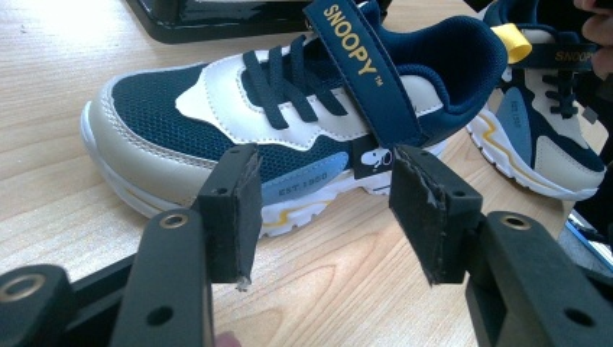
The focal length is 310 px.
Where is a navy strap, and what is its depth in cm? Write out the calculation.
Location: (339, 23)
Endpoints: (345, 85), (390, 59)
Span in the image = sqrt((390 - 345)^2 + (85 - 59)^2) = 52 px
Actual span ≈ 2.2 cm
Distance from the camera = focal length * actual span / span in the image = 310 * 2.2 / 52 = 13.1 cm
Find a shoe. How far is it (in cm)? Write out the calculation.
Location: (366, 88)
Endpoints: (114, 188), (497, 40)
Span in the image = sqrt((497 - 114)^2 + (188 - 40)^2) = 411 px
Actual span ≈ 18.9 cm
Distance from the camera = focal length * actual span / span in the image = 310 * 18.9 / 411 = 14.3 cm
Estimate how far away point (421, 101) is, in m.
0.149
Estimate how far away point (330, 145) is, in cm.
14.5
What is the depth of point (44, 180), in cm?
14.3
